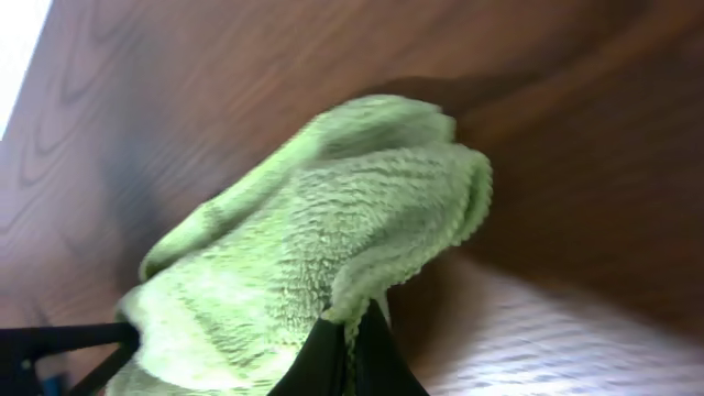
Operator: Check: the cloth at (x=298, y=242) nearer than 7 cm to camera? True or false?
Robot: false
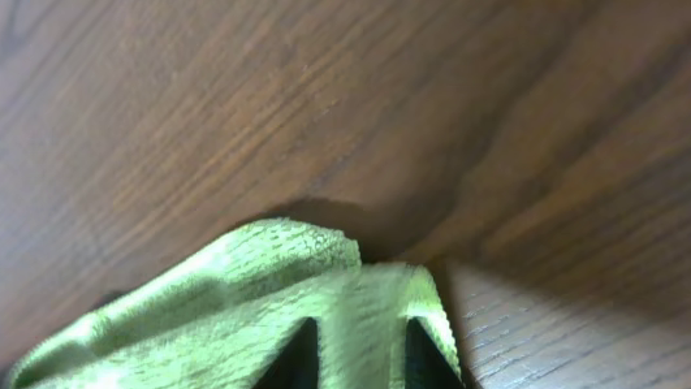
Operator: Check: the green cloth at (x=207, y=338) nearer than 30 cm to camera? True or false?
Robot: true
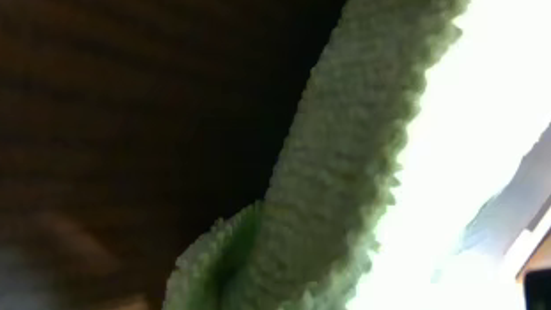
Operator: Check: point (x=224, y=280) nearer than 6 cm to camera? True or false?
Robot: false
